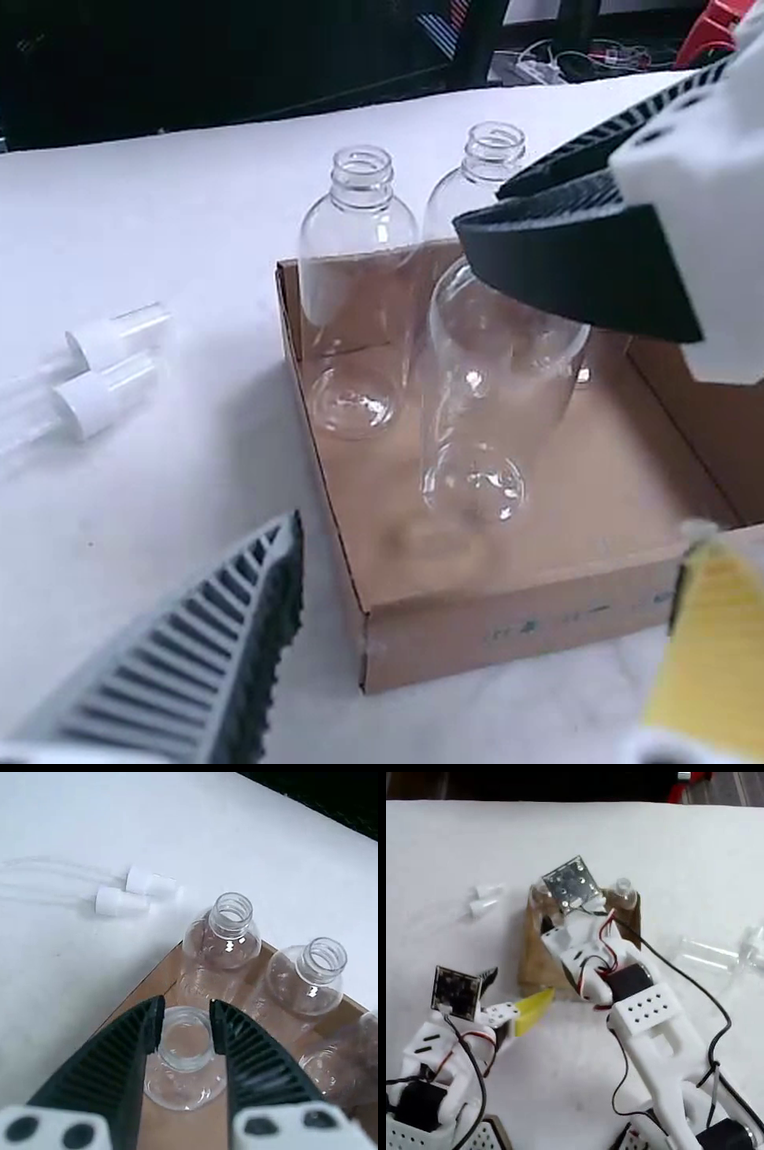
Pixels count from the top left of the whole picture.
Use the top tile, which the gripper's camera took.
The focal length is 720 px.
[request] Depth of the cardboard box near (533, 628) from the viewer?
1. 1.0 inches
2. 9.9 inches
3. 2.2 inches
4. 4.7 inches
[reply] 2.
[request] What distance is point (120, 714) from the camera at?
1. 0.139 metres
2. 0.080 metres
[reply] 2.
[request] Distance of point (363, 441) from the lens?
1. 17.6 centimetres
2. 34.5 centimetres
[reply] 2.
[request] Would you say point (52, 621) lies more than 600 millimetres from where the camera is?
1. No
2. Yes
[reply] 1.
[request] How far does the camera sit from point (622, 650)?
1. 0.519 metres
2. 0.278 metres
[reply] 2.
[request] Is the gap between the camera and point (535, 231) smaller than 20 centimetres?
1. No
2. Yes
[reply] 2.
